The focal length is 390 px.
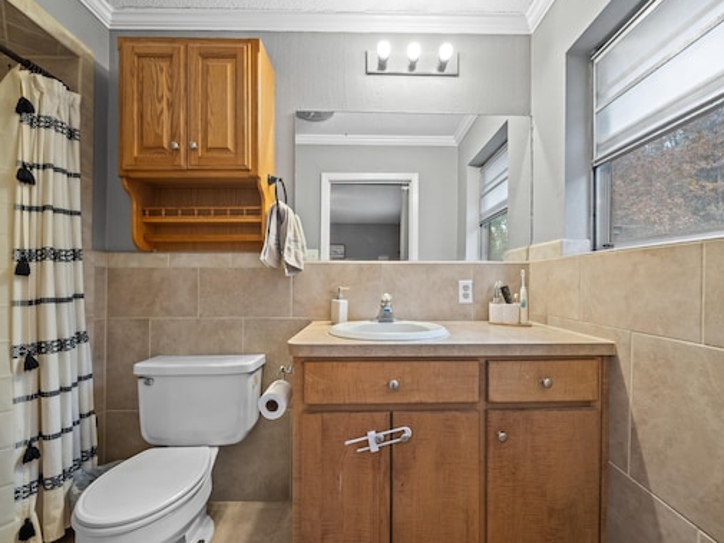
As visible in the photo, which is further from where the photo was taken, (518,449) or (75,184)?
(75,184)

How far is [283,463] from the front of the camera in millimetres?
1972

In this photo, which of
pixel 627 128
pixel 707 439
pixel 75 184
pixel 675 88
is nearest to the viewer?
pixel 707 439

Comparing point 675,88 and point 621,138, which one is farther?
point 621,138

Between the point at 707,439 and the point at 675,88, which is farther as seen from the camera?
the point at 675,88

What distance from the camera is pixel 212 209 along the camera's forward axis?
197 centimetres

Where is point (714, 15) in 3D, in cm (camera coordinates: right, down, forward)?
(101, -73, 104)

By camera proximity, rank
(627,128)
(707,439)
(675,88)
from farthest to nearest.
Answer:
(627,128) > (675,88) > (707,439)

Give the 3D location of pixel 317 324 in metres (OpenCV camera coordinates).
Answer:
(-0.20, 0.25, 1.85)

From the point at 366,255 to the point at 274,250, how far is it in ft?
1.46

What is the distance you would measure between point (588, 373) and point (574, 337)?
0.14m

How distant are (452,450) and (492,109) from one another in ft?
5.35

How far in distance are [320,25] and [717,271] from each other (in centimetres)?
197

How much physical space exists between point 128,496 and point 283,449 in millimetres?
749

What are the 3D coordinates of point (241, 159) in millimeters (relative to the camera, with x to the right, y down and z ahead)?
(-521, -492, 1787)

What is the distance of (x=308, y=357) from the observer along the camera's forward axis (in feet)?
4.28

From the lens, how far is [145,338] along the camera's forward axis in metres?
2.00

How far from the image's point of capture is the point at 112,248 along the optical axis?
80.6 inches

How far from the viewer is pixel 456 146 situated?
6.53 feet

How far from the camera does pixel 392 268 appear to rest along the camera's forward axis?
194 centimetres

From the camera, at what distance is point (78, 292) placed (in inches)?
70.0

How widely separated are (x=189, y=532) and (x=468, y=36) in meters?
2.61

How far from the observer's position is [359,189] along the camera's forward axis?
198 cm
